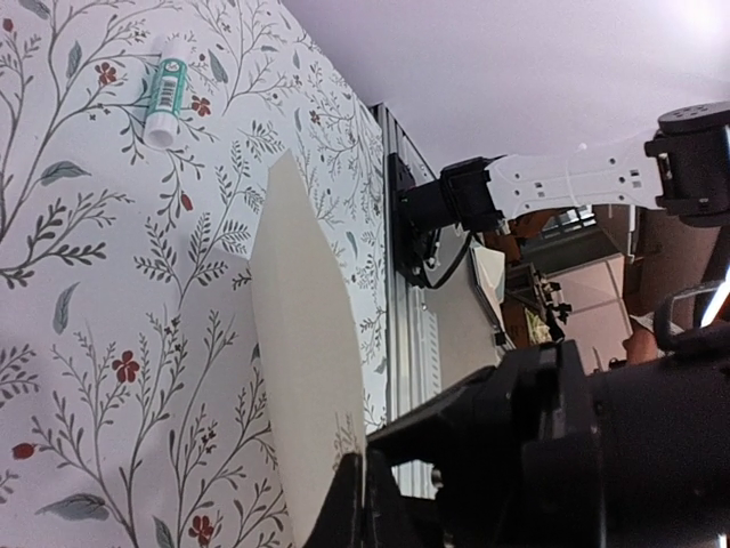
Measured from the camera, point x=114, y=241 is 16.2 centimetres away.
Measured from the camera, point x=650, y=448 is 6.2 centimetres away.
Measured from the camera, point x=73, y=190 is 14.6 centimetres away.
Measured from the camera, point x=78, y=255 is 14.3 centimetres away.
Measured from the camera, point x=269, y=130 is 30.3 centimetres away.
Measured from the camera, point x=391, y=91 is 58.9 centimetres away.
